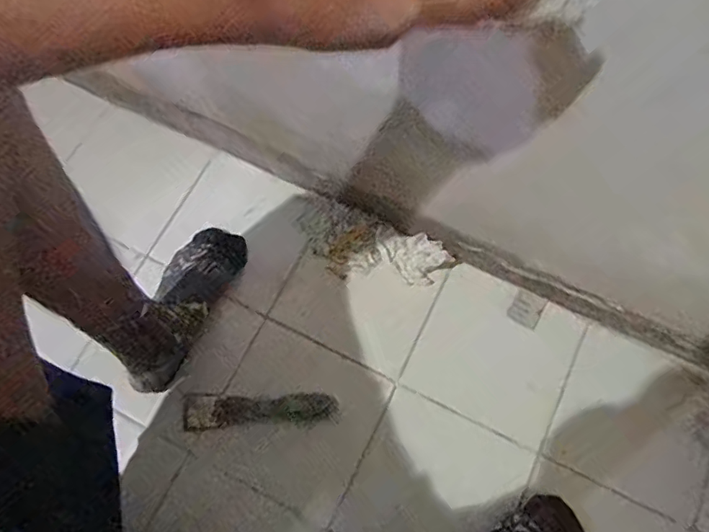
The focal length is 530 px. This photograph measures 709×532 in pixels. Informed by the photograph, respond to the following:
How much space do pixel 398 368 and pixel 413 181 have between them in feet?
0.867

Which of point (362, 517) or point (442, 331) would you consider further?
point (442, 331)

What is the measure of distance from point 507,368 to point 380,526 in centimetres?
26.6

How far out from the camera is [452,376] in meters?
0.732

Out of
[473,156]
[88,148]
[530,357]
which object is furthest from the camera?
[88,148]

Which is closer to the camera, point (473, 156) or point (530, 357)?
point (473, 156)

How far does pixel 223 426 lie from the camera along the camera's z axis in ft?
2.319

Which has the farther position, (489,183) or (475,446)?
(475,446)

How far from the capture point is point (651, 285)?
23.05 inches

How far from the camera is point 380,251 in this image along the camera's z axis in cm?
76.8

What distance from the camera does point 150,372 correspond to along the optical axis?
26.84 inches

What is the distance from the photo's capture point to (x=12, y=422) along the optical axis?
1.454 feet

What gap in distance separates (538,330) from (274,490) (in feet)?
1.356

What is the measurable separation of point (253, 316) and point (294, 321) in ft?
0.192

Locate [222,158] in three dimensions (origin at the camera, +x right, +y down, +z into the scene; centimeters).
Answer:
(-20.3, -16.6, 82.0)

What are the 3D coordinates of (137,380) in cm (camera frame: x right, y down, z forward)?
(-27.6, 14.6, 67.7)

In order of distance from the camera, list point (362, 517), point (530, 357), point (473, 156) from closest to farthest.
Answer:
point (473, 156) < point (362, 517) < point (530, 357)

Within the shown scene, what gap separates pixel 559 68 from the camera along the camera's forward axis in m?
0.368

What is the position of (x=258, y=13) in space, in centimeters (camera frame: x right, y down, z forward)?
(-5.0, -13.1, 27.7)

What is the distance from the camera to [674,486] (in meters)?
0.708

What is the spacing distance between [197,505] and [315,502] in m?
0.147

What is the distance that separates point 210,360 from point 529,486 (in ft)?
1.464

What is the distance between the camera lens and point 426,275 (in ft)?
2.484
